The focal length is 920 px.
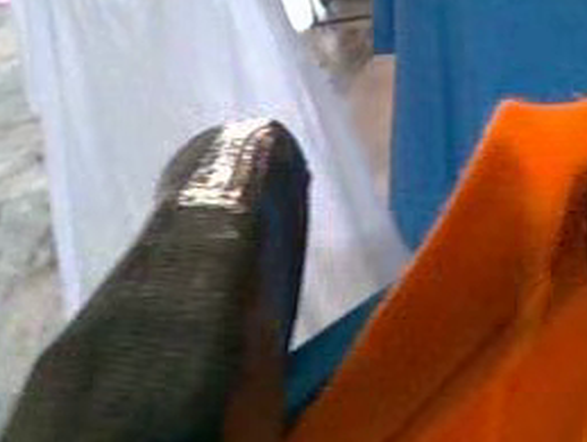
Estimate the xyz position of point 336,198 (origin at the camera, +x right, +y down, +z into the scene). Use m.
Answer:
(0.030, -0.016, 0.624)

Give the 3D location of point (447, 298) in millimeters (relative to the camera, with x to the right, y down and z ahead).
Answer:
(16, 8, 96)

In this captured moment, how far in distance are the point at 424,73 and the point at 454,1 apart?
0.223 feet

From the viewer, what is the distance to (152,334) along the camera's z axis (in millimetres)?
64

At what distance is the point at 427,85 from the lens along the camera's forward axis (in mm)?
746

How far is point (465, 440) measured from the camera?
101mm

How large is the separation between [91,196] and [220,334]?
29.53 inches

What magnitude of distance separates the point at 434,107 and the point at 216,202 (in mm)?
689

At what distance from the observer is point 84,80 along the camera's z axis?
0.75 m

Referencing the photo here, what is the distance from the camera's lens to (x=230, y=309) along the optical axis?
0.217ft

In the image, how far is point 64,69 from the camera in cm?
76.0

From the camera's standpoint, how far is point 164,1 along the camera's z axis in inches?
24.53

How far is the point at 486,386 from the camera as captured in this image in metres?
0.10

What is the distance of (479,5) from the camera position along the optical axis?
0.69 m

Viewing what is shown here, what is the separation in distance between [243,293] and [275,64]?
1.711 feet

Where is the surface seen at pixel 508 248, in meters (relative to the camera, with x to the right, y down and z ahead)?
(0.023, 0.003, 0.095)
